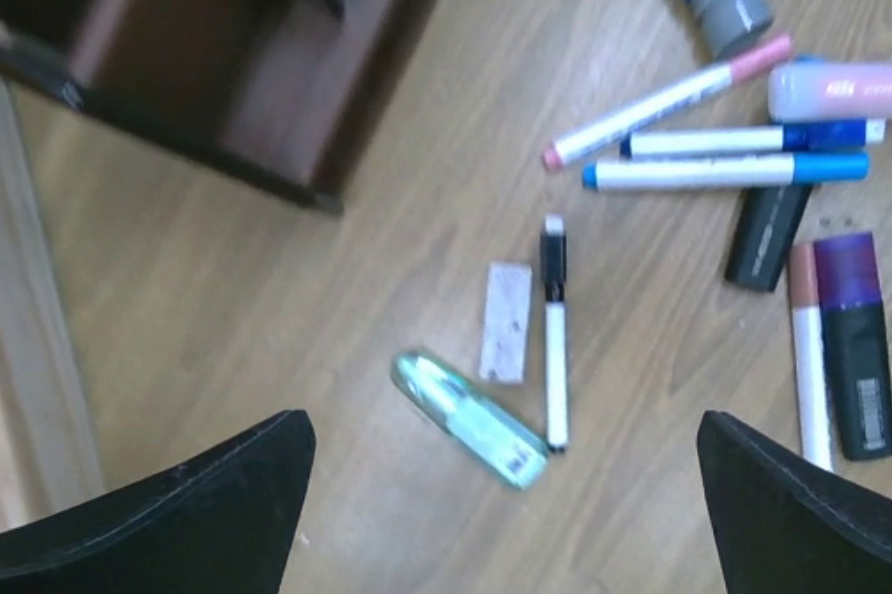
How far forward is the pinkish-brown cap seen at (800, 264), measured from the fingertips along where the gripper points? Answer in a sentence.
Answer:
The forward distance from the fingertips along the gripper's pointing direction to the pinkish-brown cap seen at (800, 264) is 5.9 in.
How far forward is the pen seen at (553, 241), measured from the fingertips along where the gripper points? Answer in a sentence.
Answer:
The forward distance from the fingertips along the gripper's pointing direction to the pen seen at (553, 241) is 6.2 in.
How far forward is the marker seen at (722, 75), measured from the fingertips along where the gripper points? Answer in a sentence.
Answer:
The forward distance from the fingertips along the gripper's pointing direction to the marker seen at (722, 75) is 8.4 in.
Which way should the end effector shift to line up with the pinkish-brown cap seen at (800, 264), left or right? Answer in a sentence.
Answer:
With the gripper as reference, the pinkish-brown cap seen at (800, 264) sits to the right.
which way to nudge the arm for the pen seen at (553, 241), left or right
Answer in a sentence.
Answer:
Horizontally, the pen seen at (553, 241) is offset from the gripper to the right.
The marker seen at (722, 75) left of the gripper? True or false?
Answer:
False.
